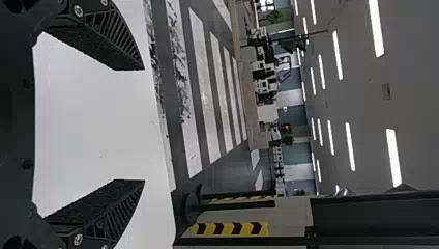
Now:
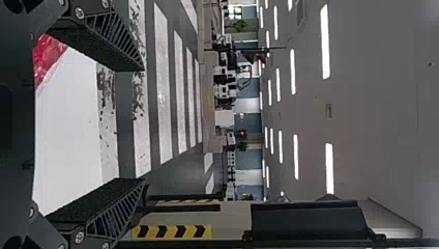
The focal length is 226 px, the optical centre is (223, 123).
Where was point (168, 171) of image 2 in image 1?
[218, 170]
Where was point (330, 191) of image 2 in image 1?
[397, 181]
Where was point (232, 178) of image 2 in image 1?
[280, 174]
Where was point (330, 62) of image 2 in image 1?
[383, 37]
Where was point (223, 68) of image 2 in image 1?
[261, 63]
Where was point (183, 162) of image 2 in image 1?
[231, 160]
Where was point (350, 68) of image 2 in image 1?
[410, 40]
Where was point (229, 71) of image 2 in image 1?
[267, 64]
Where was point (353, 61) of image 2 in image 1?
[414, 31]
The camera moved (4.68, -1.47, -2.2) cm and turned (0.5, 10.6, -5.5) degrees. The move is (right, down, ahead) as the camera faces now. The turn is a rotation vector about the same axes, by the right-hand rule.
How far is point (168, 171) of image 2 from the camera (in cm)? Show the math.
In image 1: (218, 170)
Lens distortion: small
With the camera's turn undone = (218, 170) rotated by (-0.5, -10.6, 5.5) degrees = (171, 170)
Shift in x = 171 - 168 = 3 px, too small to triangulate
Depth by eye ≈ 342.4 cm
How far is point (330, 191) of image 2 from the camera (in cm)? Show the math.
In image 1: (397, 181)
Lens distortion: small
With the camera's turn undone = (397, 181) rotated by (-0.5, -10.6, 5.5) degrees = (333, 189)
Shift in x = 333 - 330 = 3 px, too small to triangulate
Depth by eye ≈ 394.0 cm
